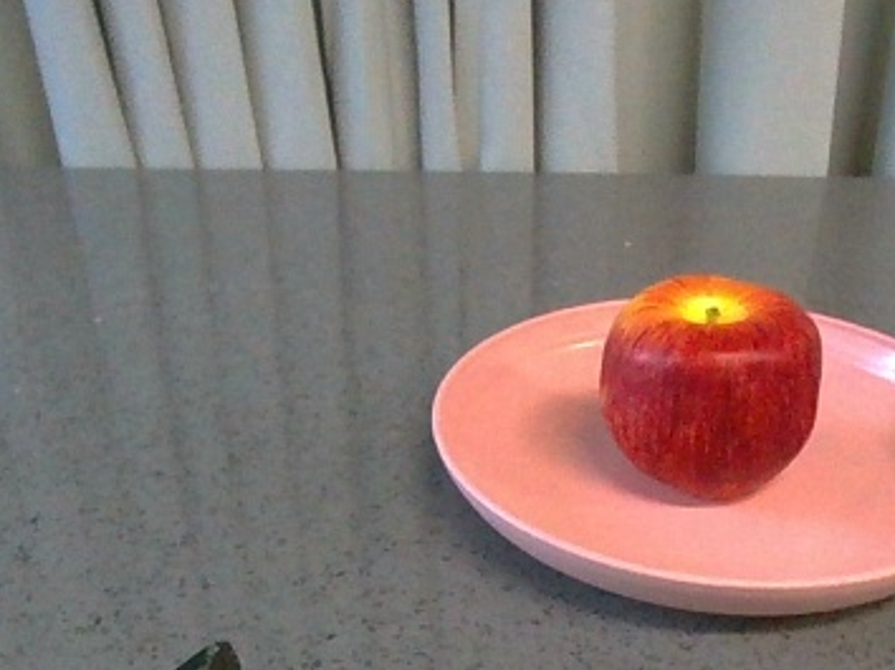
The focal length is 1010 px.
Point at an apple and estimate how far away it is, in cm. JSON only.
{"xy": [709, 360], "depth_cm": 29.9}
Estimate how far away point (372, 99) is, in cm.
69.3
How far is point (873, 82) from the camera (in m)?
0.721
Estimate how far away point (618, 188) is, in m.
0.689
